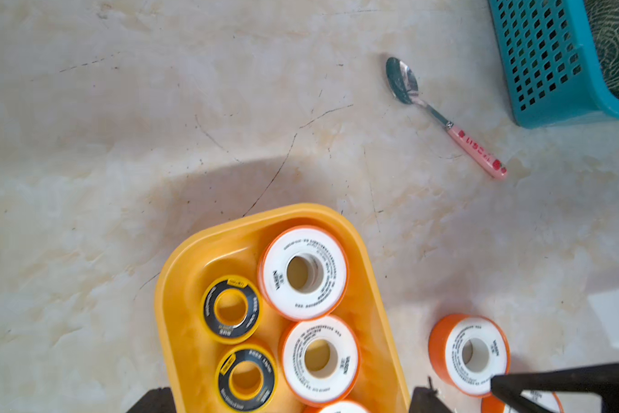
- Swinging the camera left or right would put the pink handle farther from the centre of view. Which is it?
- left
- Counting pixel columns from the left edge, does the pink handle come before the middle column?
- no
